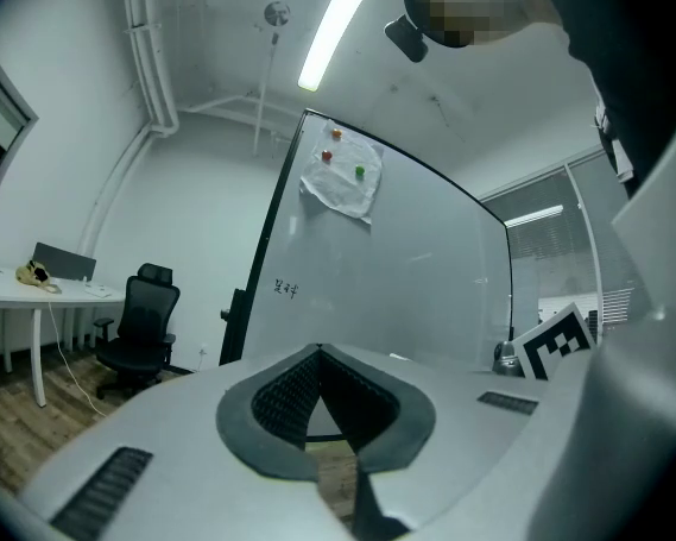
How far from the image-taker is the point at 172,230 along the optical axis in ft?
4.911

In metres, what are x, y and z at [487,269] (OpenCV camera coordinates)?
(0.666, 0.005, 0.683)

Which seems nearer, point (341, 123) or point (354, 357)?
point (354, 357)

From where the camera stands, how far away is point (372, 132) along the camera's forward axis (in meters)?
2.270

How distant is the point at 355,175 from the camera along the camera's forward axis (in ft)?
1.507

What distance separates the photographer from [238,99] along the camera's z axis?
4.937ft

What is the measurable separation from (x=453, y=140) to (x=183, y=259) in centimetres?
378.3

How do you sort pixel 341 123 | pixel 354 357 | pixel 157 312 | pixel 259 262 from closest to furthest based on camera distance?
pixel 354 357 → pixel 259 262 → pixel 341 123 → pixel 157 312

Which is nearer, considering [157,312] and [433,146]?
[157,312]

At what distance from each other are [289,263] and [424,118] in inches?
112.57

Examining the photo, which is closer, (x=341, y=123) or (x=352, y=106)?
(x=341, y=123)

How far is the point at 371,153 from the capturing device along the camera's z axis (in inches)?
19.53

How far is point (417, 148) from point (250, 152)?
2552mm

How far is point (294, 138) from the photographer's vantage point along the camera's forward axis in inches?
16.14

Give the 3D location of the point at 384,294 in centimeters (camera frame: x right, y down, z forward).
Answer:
(11.7, 6.0, 44.8)

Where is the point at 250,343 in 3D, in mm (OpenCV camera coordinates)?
(-171, 147, 320)

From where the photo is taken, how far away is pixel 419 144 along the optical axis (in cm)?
232.2

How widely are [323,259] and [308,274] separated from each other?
0.048 m

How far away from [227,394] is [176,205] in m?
2.460

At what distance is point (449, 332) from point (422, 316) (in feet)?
0.499

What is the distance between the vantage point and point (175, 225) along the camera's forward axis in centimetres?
150.9

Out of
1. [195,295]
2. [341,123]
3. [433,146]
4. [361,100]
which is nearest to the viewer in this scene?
[341,123]

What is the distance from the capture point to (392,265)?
46.9 cm
